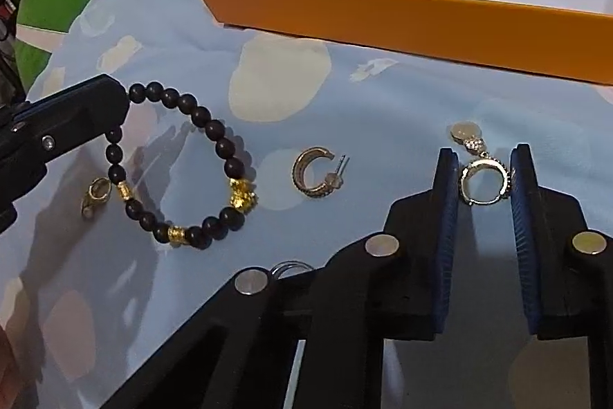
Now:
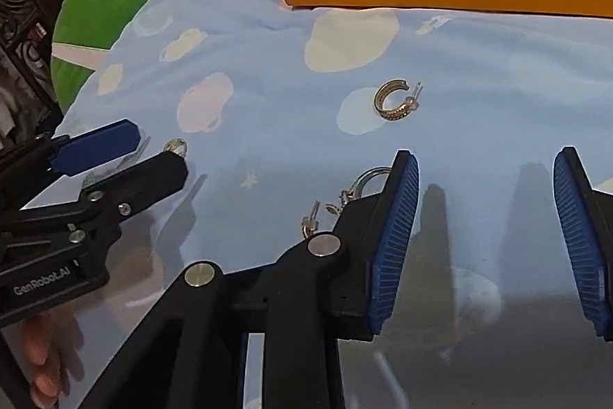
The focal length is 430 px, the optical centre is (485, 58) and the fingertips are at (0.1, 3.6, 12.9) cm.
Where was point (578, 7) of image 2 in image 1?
[552, 67]
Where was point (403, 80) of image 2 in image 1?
[325, 148]
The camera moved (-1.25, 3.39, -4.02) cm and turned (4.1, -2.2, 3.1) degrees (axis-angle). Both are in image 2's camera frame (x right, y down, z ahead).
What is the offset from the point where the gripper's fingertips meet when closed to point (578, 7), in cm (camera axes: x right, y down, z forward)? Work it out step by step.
In image 1: (552, 67)
Lens distortion: small
Without the rotation = (552, 67) rotated by (-4.1, 2.2, -3.1) degrees = (571, 94)
Disparity in y = 94 − 7 = 87 px
Pixels from centre = 94 − 58 = 36 px
Depth = (focal length × move down − pixels from centre × move ahead) / disparity = (430 × 3.39 − 36 × (-4.02)) / 87 = (1457.7 − (-144.72)) / 87 = 1602.42 / 87 = 18.4 cm
Right of the camera = (x − centre x) × depth / focal length = (578 − 485) × 18.4 / 430 = 4.0 cm
Down from the camera = (y − centre y) × depth / focal length = (7 − 58) × 18.4 / 430 = -2.2 cm
From the fingertips = (right, down, depth) − fingertips = (4.0, -2.2, 18.4) − (0.1, 3.6, 12.9) = (3.9, -5.8, 5.5) cm
Between the fingers? no
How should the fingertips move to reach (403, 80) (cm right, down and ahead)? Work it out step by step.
In image 1: (325, 148)
Lens distortion: small
Without the rotation = (325, 148) rotated by (-4.1, 2.2, -3.1) degrees = (347, 187)
Disparity in y = 187 − 80 = 107 px
Pixels from centre = 187 − 58 = 129 px
Depth = (focal length × move down − pixels from centre × move ahead) / disparity = (430 × 3.39 − 129 × (-4.02)) / 107 = (1457.7 − (-518.58)) / 107 = 1976.28 / 107 = 18.5 cm
Right of the camera = (x − centre x) × depth / focal length = (403 − 485) × 18.5 / 430 = -3.5 cm
Down from the camera = (y − centre y) × depth / focal length = (80 − 58) × 18.5 / 430 = 0.9 cm
From the fingertips = (right, down, depth) − fingertips = (-3.5, 0.9, 18.5) − (0.1, 3.6, 12.9) = (-3.6, -2.7, 5.6) cm
Between the fingers? no
